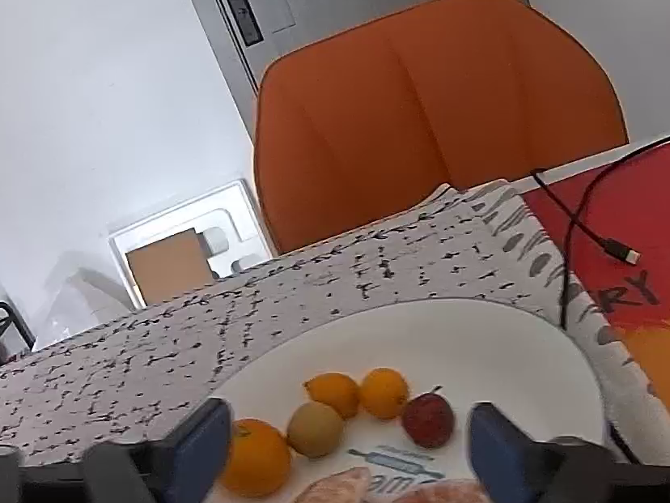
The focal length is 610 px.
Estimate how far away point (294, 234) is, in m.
0.71
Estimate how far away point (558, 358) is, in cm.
24.7
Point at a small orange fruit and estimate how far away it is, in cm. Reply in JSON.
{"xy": [259, 462], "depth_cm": 26.8}
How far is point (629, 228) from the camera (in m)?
0.39
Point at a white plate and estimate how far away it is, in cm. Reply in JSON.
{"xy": [471, 348], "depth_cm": 29.4}
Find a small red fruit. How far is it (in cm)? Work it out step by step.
Location: (430, 418)
Opposite edges: (417, 397), (442, 446)
Size in pixels = sqrt((442 - 417)^2 + (446 - 397)^2) = 55 px
Real size ≈ 2.6 cm
Distance from the camera = focal length * real size / size in pixels = 610 * 2.6 / 55 = 28.8 cm
